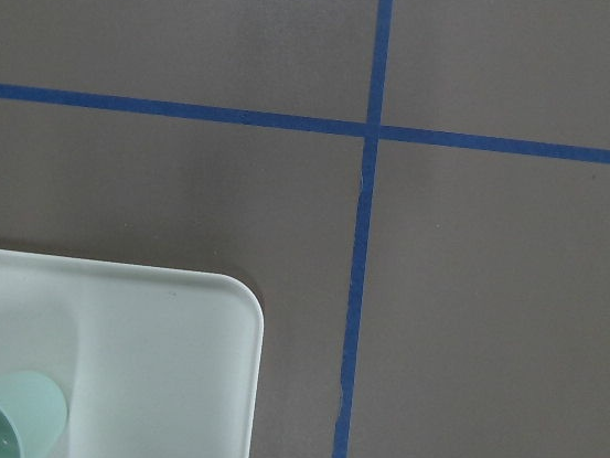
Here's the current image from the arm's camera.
- From where this photo was taken, how far away is pixel [478, 170], in centimeters? Just the number.
= 37
- How far does pixel [473, 341] sit from pixel [513, 316], in centimeters? Just the number.
= 3
- Would you say pixel [267, 1] lies more than 21 cm from where the camera is? Answer yes or no.
= Yes
- What distance separates pixel [258, 87] from the camera, in centimeters? Just the number.
= 36
